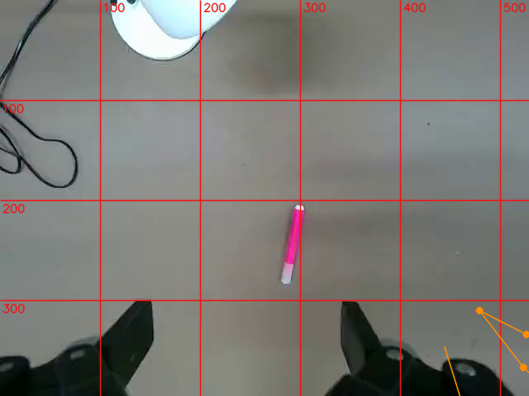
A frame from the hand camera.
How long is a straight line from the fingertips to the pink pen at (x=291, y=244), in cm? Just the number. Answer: 36.9
